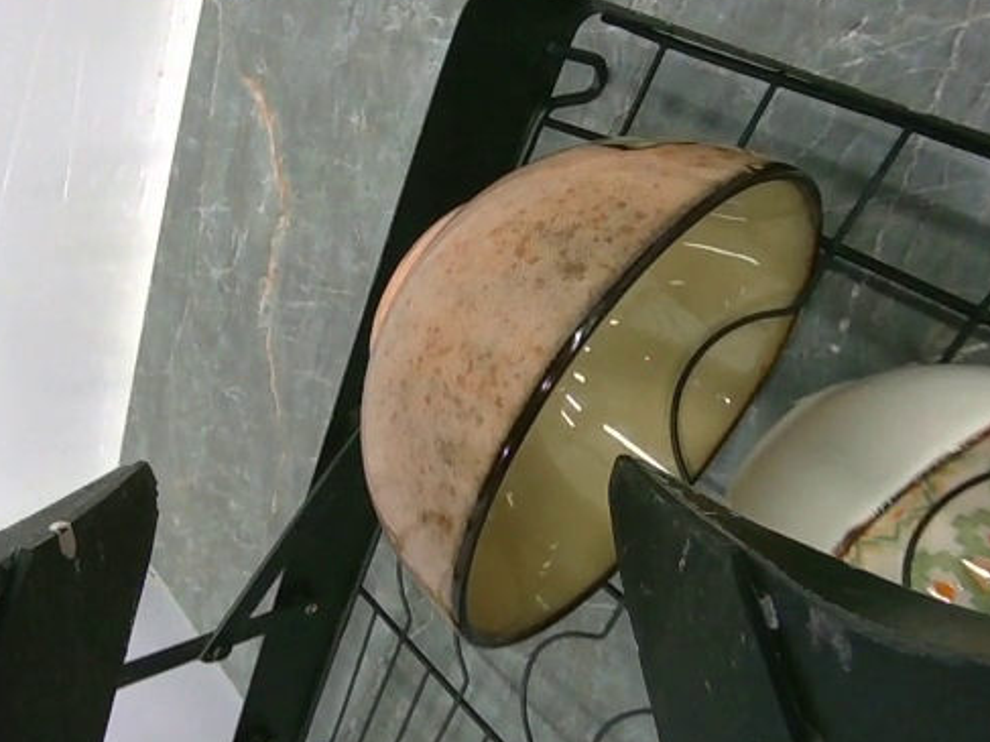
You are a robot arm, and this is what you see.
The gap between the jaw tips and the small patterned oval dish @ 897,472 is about 0.093 metres.
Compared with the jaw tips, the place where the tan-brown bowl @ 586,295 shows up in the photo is higher.
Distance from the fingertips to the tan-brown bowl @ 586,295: 0.050 metres.
